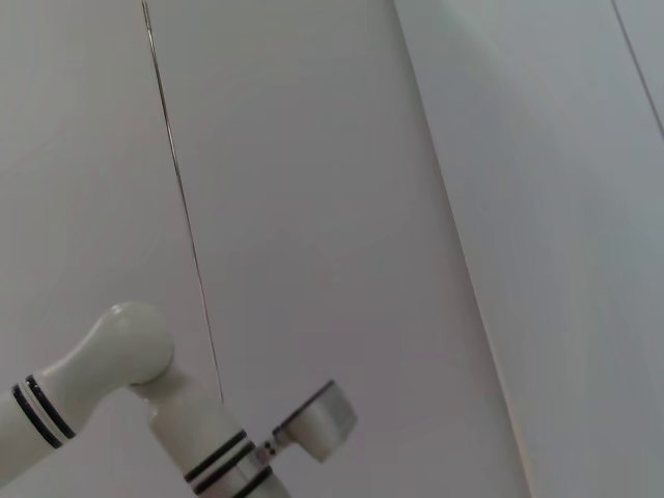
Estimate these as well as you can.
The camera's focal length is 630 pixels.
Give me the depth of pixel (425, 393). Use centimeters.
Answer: about 90.6 centimeters
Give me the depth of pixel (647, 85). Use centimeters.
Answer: about 64.8 centimeters
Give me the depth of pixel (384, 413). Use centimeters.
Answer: about 88.6 centimeters
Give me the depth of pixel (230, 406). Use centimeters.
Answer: about 84.5 centimeters
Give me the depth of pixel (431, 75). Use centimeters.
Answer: about 98.5 centimeters
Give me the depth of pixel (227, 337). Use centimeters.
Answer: about 86.5 centimeters
